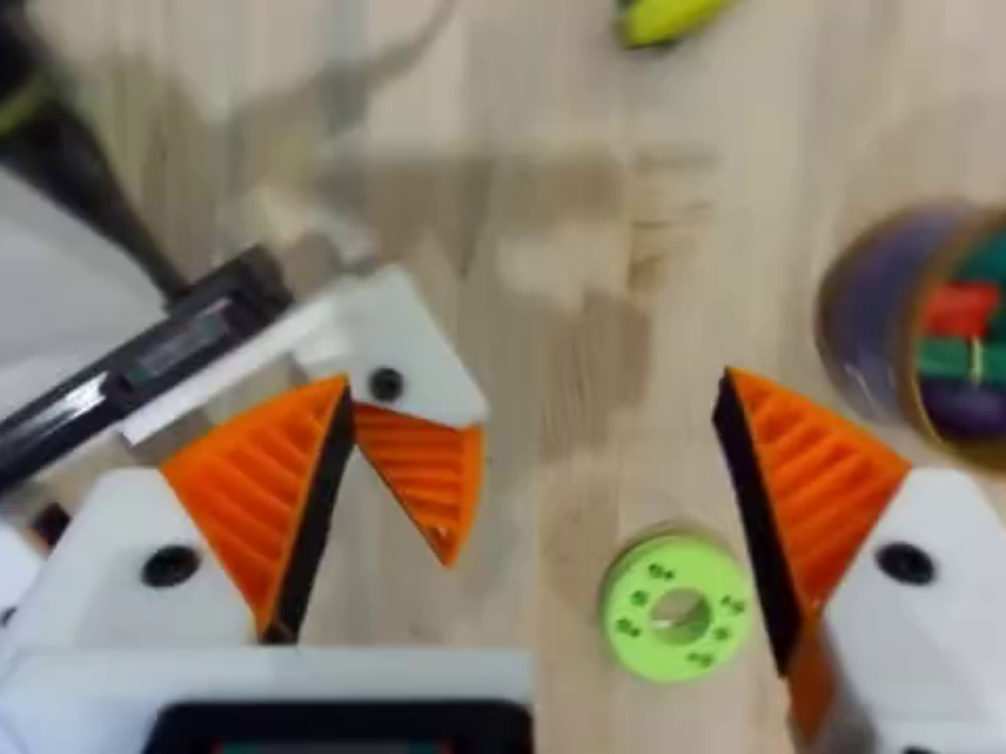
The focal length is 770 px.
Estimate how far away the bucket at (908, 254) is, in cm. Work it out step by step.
Physical span ≈ 13.1 cm
Edges: (997, 206), (997, 472)
Span in pixels = 472 - 206 = 266 px
Depth = focal length * physical span / span in pixels = 770 * 13.1 / 266 = 37.9 cm
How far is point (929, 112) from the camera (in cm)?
41.8
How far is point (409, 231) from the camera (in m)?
0.392
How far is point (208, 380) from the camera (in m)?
0.202
